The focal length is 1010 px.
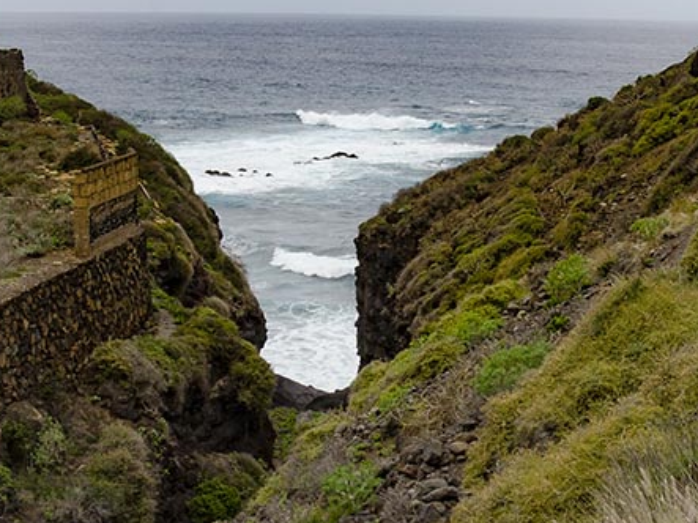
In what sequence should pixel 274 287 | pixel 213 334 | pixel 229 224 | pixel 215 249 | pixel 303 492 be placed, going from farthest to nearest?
pixel 229 224, pixel 274 287, pixel 215 249, pixel 213 334, pixel 303 492

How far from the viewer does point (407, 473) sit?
8353mm

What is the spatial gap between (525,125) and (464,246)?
6370cm

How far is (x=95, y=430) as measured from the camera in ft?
47.4

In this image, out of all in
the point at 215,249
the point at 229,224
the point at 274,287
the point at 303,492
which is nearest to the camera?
the point at 303,492

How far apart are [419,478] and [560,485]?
2.43 metres

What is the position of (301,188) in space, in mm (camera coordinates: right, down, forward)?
(-2554, -3912, 54498)

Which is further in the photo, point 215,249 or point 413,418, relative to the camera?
point 215,249

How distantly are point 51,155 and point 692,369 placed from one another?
61.4 feet

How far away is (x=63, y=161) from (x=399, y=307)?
8.30 m

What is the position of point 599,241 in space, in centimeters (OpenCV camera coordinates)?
(342, -26, 1379)

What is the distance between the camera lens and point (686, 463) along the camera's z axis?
16.2 ft

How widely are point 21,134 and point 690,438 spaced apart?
2225 centimetres

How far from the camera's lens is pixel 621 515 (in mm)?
4638

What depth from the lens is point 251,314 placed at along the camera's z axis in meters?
24.4

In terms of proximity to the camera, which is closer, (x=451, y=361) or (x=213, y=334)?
(x=451, y=361)

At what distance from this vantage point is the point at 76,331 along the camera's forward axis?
15.7 metres

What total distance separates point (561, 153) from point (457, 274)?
5.79 metres

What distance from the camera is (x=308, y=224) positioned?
1813 inches

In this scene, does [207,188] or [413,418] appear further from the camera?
[207,188]

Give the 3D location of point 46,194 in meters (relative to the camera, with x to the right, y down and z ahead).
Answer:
(-5.85, -1.28, 19.48)

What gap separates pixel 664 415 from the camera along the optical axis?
237 inches

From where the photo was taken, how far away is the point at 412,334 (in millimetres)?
16413
